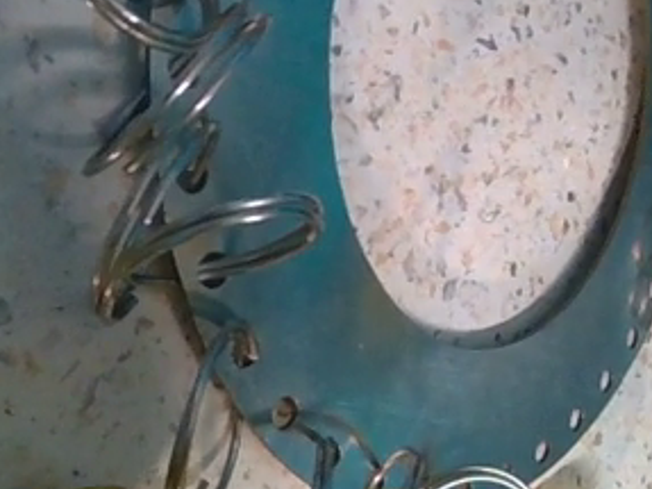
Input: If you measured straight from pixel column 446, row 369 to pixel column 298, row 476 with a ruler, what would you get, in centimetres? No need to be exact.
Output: Approximately 3 cm.
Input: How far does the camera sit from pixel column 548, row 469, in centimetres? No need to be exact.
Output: Approximately 16 cm.
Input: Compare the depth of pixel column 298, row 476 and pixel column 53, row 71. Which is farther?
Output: Pixel column 298, row 476.
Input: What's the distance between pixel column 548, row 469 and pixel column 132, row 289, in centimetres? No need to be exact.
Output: Approximately 10 cm.
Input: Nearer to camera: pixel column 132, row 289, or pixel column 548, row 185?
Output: Pixel column 132, row 289.
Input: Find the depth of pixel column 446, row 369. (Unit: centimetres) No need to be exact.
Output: Approximately 14 cm.
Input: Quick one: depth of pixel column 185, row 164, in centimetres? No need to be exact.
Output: Approximately 10 cm.
